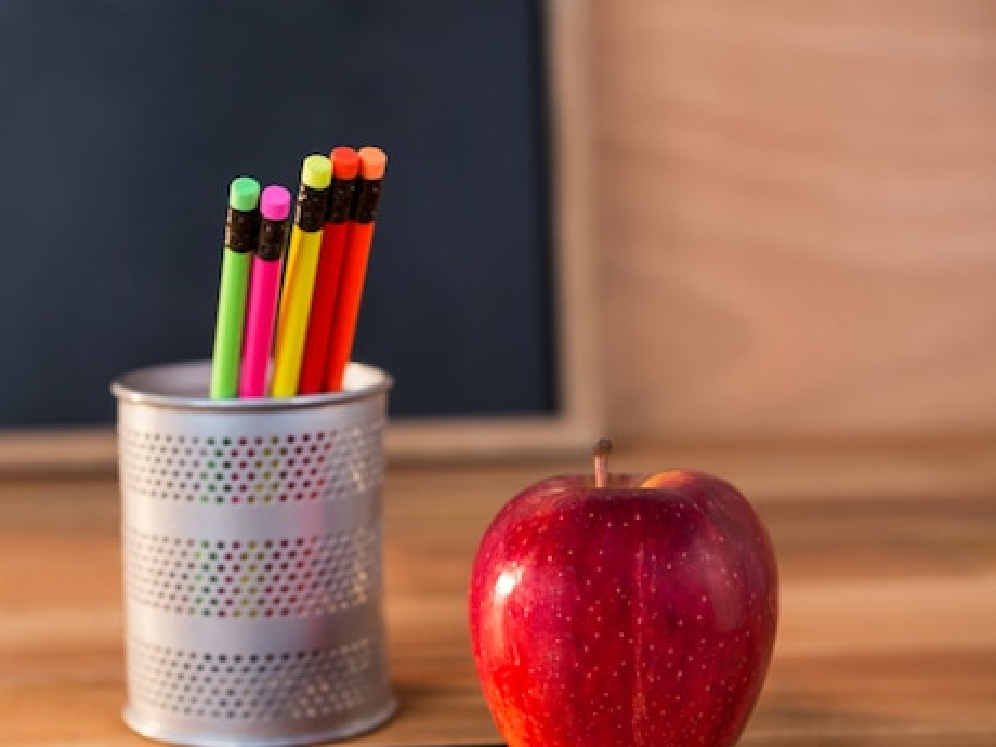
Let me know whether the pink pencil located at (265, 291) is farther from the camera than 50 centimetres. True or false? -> True.
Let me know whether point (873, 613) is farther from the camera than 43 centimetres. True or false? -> True.
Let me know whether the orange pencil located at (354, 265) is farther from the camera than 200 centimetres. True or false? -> False.
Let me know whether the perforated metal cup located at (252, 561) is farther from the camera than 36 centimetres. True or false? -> True.
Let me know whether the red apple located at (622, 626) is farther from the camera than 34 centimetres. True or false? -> True.
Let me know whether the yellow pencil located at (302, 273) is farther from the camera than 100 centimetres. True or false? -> False.
